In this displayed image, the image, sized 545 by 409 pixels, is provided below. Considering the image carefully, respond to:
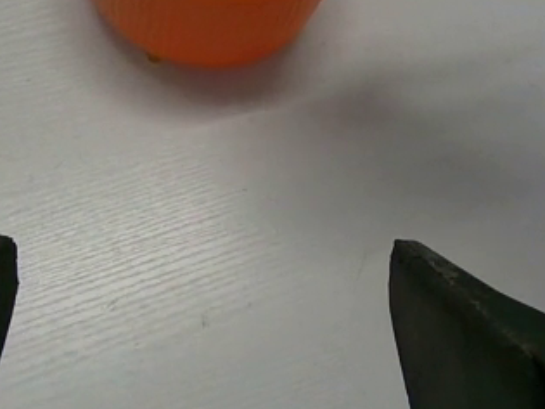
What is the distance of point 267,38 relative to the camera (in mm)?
368

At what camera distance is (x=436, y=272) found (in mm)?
120

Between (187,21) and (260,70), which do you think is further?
(260,70)

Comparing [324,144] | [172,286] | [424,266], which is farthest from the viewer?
[324,144]

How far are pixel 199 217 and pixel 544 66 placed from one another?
0.26 meters

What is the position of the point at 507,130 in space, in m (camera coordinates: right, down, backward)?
(0.149, -0.047, -0.442)

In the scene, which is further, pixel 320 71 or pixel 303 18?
pixel 320 71

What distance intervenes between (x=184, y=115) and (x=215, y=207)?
2.29 inches

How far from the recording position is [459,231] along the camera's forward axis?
1.355ft

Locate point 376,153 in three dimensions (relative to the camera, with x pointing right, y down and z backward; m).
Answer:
(0.062, -0.031, -0.416)

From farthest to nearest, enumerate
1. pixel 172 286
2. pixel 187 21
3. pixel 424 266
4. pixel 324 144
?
1. pixel 324 144
2. pixel 172 286
3. pixel 187 21
4. pixel 424 266

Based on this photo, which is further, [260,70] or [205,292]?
[260,70]

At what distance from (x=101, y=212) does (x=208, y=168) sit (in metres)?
0.07

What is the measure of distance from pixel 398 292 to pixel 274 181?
256 mm

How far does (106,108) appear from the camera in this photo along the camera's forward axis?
15.15 inches

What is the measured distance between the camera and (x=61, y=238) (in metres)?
0.36

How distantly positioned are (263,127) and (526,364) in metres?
0.33

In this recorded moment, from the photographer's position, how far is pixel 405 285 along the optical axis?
0.14m

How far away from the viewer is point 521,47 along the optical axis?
0.47 m

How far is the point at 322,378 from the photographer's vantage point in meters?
0.37

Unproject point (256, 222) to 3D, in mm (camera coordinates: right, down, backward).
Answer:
(-9, 10, -385)

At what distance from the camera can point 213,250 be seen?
37.5 centimetres

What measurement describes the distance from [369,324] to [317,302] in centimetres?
3.1
